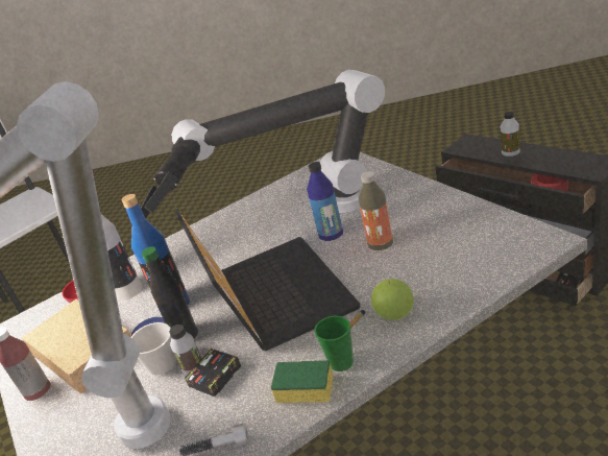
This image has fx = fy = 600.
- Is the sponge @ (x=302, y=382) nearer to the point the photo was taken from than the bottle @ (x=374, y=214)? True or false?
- True.
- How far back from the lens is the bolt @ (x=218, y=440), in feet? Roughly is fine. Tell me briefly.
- It's 3 ft away.
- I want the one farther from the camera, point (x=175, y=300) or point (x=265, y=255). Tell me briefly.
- Point (x=265, y=255) is the more distant one.
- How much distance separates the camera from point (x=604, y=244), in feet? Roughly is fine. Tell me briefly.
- Close to 7 ft.
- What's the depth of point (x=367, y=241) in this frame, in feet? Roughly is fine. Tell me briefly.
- Around 5 ft.
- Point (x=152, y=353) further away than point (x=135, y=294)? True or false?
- False.
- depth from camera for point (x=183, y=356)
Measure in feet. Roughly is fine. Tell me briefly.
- Approximately 4 ft.
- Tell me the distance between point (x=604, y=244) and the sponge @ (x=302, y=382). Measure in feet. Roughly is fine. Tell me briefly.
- About 5 ft, straight-line.
